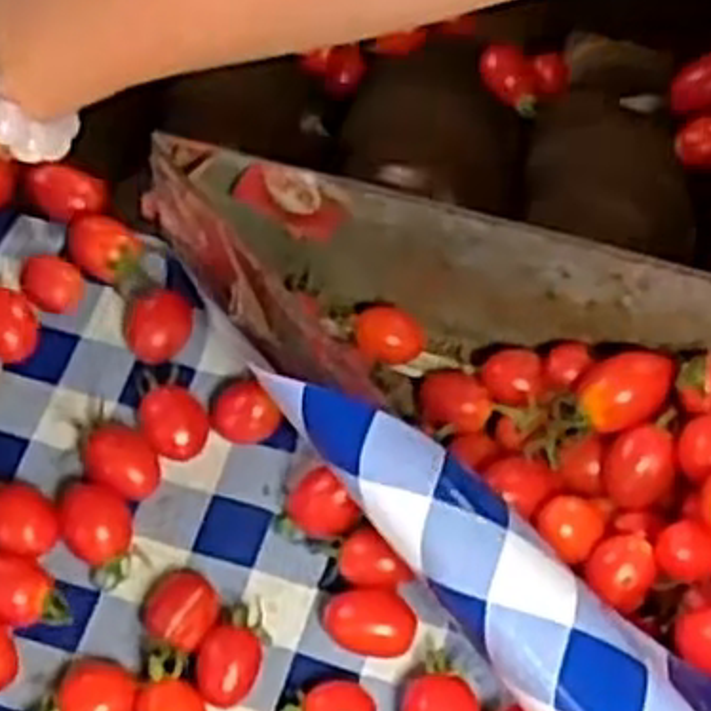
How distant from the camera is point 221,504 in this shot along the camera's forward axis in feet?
1.591

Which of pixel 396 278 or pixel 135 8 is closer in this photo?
pixel 135 8

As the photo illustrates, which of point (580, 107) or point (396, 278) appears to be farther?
point (580, 107)

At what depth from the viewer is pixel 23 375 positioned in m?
0.511

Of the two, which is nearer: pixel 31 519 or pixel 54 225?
pixel 31 519

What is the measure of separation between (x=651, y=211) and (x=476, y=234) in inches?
6.79

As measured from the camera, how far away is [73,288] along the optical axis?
0.513m

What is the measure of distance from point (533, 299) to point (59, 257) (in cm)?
19.5

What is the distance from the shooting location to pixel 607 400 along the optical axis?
455 millimetres

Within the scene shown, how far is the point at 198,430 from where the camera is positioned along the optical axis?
48.5 cm

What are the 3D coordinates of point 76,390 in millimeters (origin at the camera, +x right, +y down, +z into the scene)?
(-109, 14, 505)

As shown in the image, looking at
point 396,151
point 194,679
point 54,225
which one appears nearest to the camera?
point 194,679

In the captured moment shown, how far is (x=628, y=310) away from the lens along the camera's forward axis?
0.458 meters

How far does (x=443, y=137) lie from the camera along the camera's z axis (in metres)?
0.655

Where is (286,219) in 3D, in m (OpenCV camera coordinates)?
(-0.025, -0.049, 0.473)

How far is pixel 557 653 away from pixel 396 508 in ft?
0.211

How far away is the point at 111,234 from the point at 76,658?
0.558 ft

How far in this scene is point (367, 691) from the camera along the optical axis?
17.55 inches

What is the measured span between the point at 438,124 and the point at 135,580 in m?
0.301

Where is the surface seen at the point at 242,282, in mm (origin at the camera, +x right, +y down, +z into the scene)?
(-38, -24, 434)

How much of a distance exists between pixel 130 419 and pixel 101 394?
0.061 feet

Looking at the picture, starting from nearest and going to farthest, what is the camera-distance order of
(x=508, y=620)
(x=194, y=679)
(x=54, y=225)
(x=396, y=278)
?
(x=508, y=620) < (x=194, y=679) < (x=396, y=278) < (x=54, y=225)

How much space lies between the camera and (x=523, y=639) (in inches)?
14.22
